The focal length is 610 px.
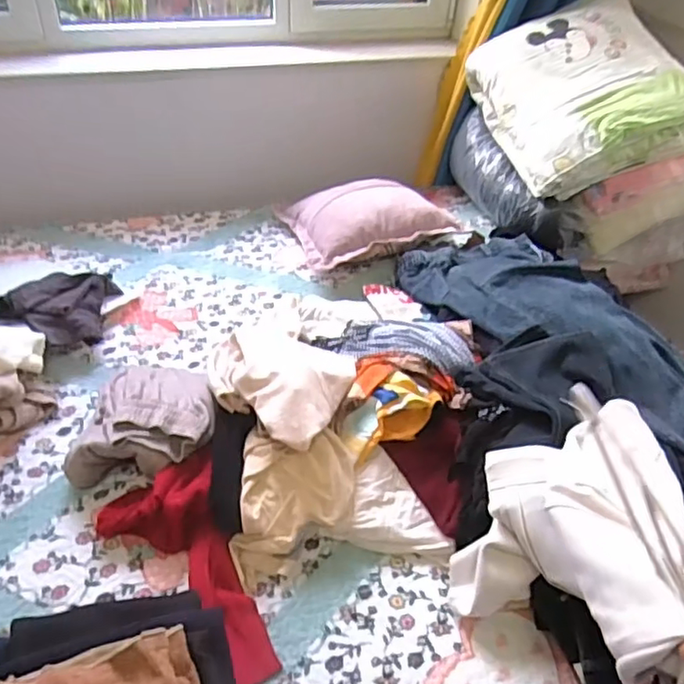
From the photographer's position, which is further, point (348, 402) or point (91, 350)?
point (91, 350)

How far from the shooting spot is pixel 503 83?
157.7 cm

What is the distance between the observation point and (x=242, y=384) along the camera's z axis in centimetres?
103.2

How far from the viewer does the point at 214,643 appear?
2.373 ft

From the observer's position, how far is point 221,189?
2.240 meters

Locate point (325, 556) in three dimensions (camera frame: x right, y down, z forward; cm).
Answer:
(-2.6, 34.7, 99.2)

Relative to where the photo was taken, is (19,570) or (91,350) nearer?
(19,570)

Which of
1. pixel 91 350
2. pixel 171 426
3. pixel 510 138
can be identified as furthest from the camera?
pixel 510 138

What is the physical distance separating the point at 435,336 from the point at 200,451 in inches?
19.65

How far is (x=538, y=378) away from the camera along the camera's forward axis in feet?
3.677

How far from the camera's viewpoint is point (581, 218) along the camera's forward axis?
5.222 ft

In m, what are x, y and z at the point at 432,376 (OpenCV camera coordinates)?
(0.164, 0.062, 1.113)

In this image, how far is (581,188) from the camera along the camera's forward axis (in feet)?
5.060

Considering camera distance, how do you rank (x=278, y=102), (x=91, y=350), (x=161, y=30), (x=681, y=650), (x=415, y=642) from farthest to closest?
(x=278, y=102)
(x=161, y=30)
(x=91, y=350)
(x=415, y=642)
(x=681, y=650)

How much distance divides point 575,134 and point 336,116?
3.177 feet

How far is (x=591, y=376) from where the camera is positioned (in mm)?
1116

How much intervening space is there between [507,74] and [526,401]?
3.195 ft

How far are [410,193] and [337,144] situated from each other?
81.2cm

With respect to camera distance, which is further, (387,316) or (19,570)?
(387,316)

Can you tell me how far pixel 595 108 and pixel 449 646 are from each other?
126.7 centimetres

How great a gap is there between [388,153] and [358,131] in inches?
5.47

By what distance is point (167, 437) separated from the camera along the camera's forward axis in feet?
3.317

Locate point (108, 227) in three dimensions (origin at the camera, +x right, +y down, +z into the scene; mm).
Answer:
(-657, -322, 1722)
